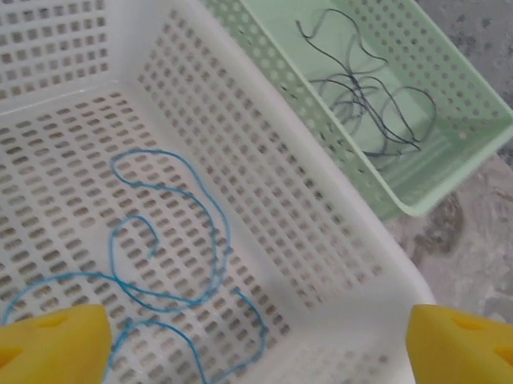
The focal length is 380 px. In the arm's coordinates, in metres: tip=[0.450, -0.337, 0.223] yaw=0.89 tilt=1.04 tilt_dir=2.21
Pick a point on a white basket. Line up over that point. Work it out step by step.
White basket: pixel (364, 240)
Spot straight below the gripper: (143, 378)
Gap right in the image ≈ 0.120 m
Gap up in the image ≈ 0.081 m
Image right, in the arm's axes = (cos(yaw), sin(yaw)) = (cos(0.89), sin(0.89)) = (0.629, 0.777)
Image up, in the arm's axes = (-sin(yaw), cos(yaw)) = (-0.777, 0.629)
Move = gap right * image right + gap up * image up = 0.120 * (0.629, 0.777) + 0.081 * (-0.777, 0.629) = (0.013, 0.144) m
Target = tip + move = (0.450, -0.337) + (0.013, 0.144) = (0.463, -0.193) m
Length of the move = sqrt(0.013^2 + 0.144^2) = 0.145 m
Lined up already (within 0.02 m)? 0.145 >= 0.02, so no
